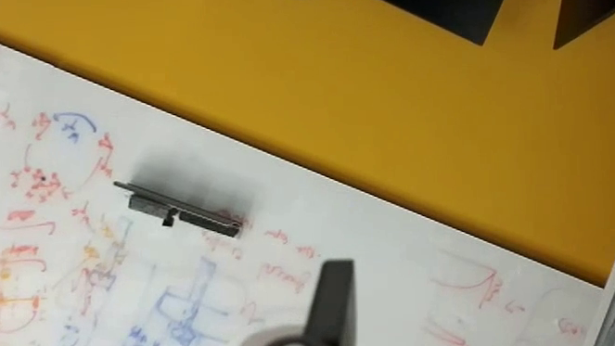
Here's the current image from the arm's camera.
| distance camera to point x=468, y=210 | 1.50 metres |
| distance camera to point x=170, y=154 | 1.80 metres |
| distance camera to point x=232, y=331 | 1.64 metres |
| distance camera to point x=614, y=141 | 1.41 metres |
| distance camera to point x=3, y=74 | 2.01 metres |
